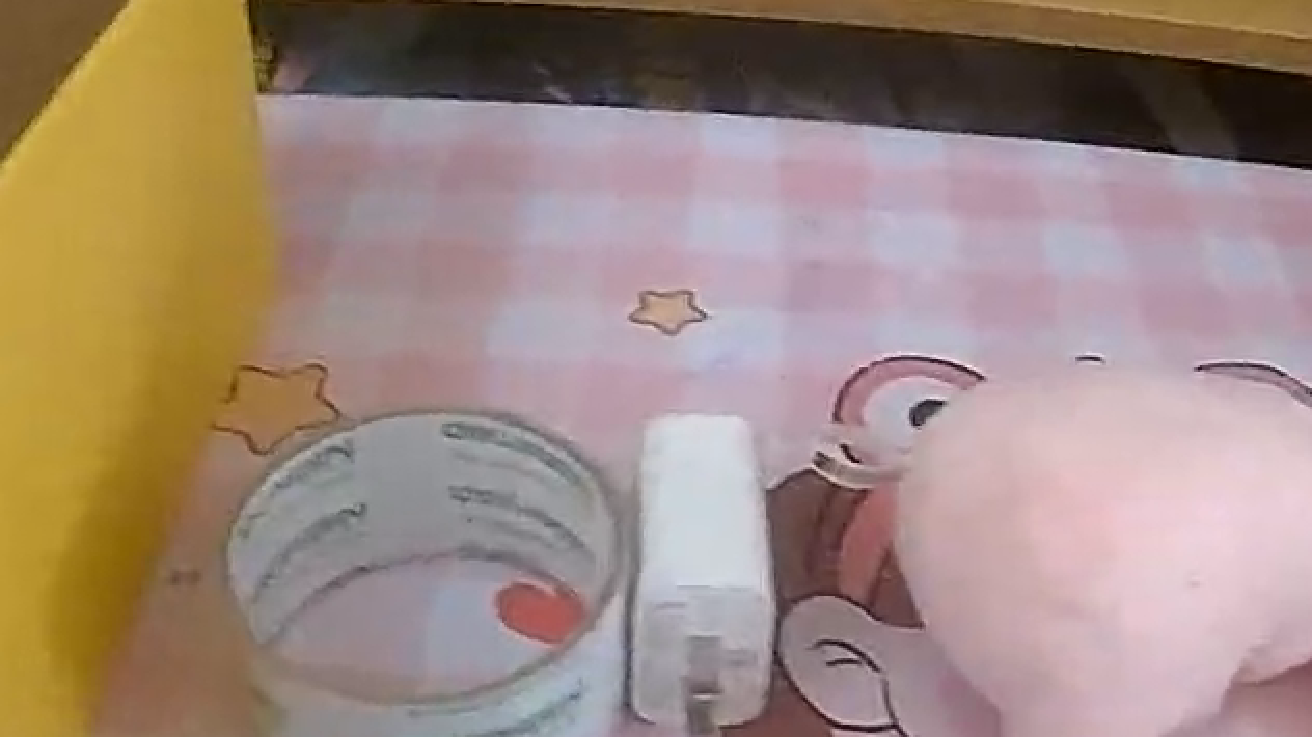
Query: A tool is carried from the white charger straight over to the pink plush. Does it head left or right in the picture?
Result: Right
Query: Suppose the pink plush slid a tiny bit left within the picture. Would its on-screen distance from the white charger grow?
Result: No
